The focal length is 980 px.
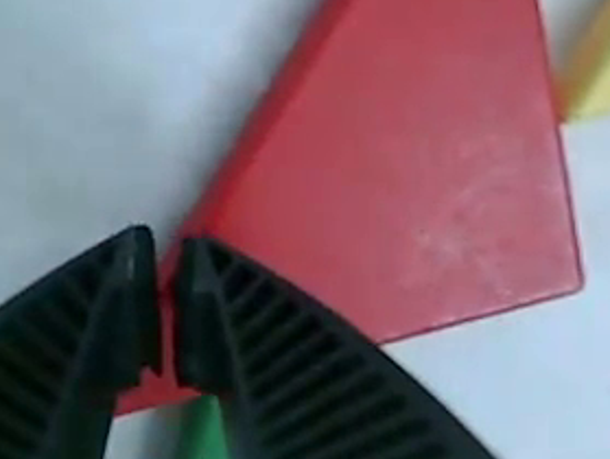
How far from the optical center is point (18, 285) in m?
0.13

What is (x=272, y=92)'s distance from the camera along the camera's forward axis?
0.414 feet

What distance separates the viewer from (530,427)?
0.499ft

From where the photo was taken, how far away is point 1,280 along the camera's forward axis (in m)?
0.13

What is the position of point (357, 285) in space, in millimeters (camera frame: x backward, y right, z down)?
(-132, 7, 7)

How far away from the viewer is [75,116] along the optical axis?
12.5 cm

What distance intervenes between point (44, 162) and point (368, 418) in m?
0.06

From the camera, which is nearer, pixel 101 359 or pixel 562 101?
pixel 101 359

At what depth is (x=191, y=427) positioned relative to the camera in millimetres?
139

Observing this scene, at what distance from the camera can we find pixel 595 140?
13.8cm

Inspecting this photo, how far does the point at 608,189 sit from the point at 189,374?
0.211 feet

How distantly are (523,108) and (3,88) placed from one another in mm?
66

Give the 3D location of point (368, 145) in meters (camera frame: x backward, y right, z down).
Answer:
(-0.126, 0.008, -0.011)

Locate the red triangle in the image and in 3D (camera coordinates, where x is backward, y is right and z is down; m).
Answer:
(420, 136), at (-0.126, 0.015, -0.012)

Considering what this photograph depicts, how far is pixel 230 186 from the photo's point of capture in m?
0.13

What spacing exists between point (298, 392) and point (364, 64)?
4.3 centimetres
